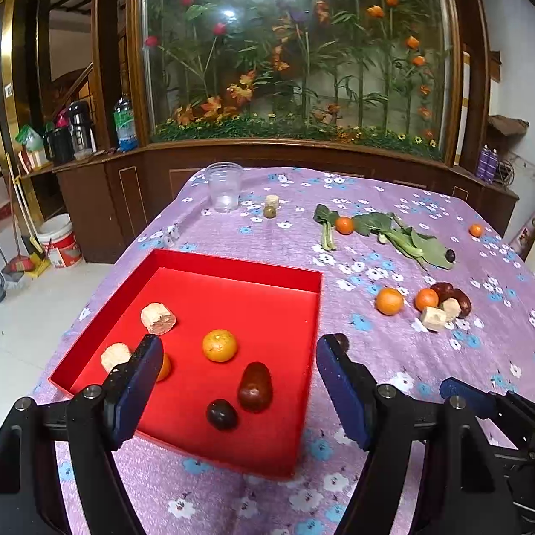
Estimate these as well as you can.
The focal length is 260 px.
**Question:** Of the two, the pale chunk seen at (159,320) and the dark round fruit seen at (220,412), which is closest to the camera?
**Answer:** It's the dark round fruit.

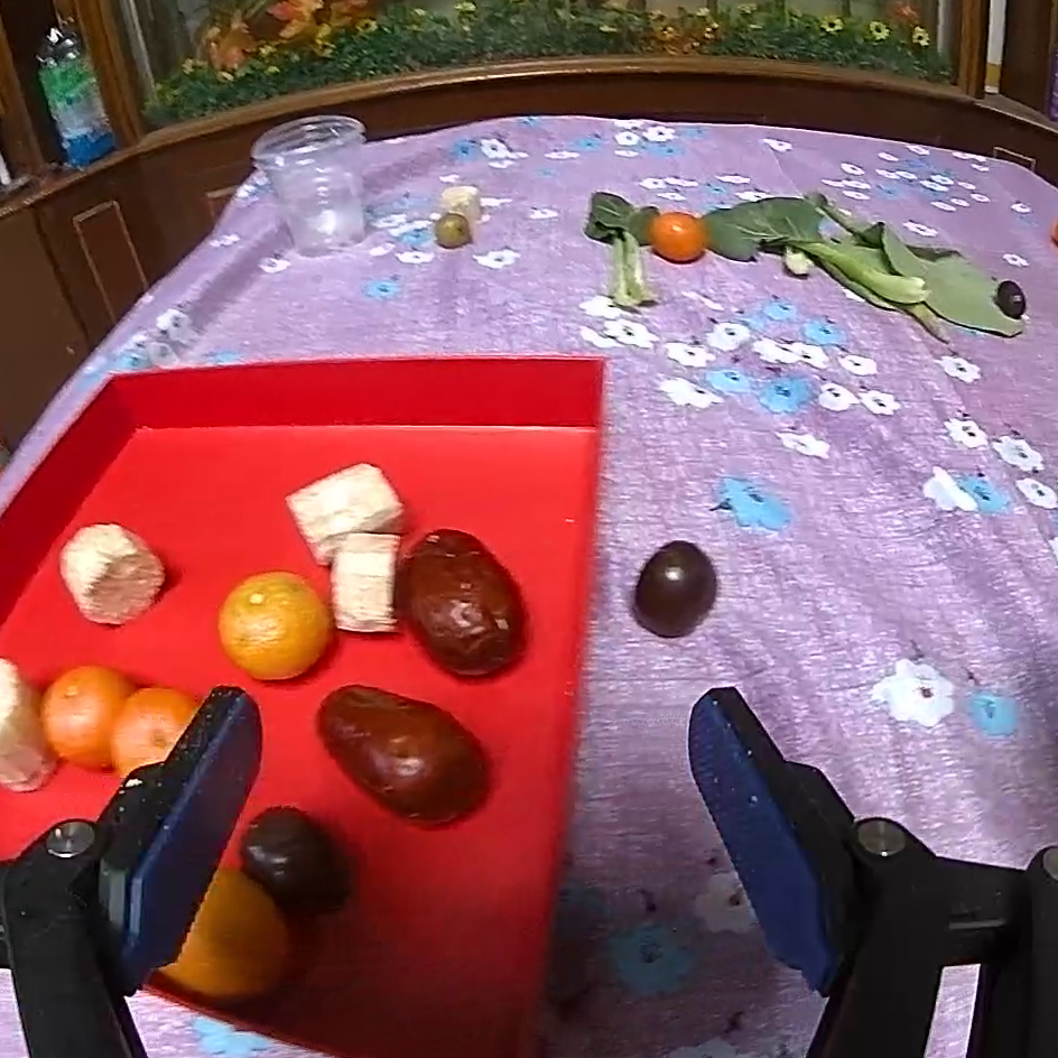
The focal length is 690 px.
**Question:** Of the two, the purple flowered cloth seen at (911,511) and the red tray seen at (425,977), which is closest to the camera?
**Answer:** It's the red tray.

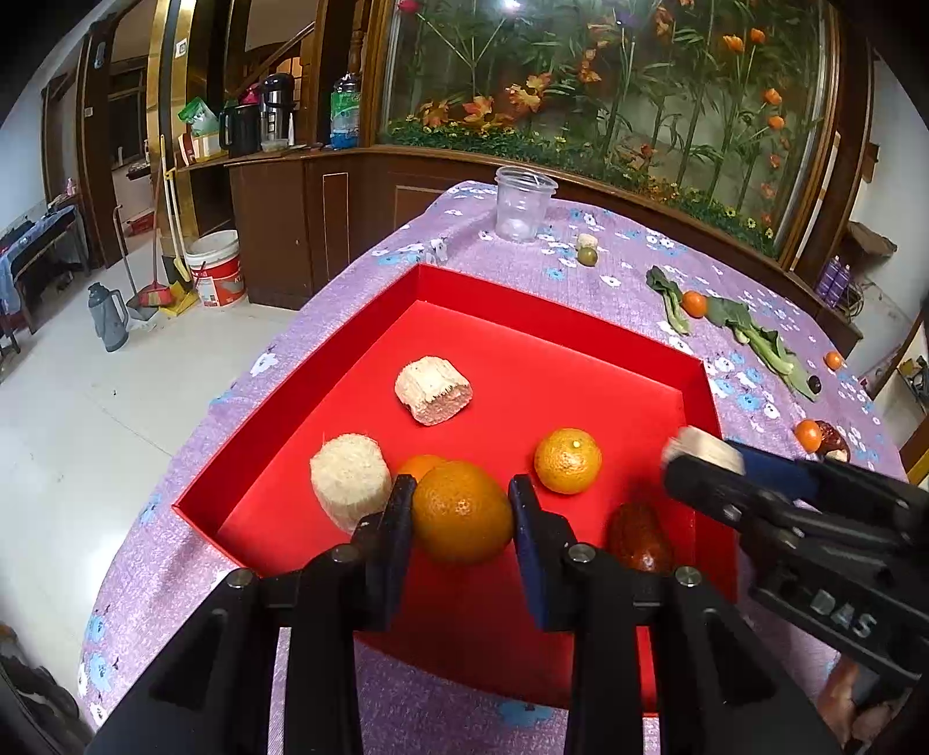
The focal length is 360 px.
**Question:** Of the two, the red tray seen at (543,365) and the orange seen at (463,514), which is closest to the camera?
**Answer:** It's the orange.

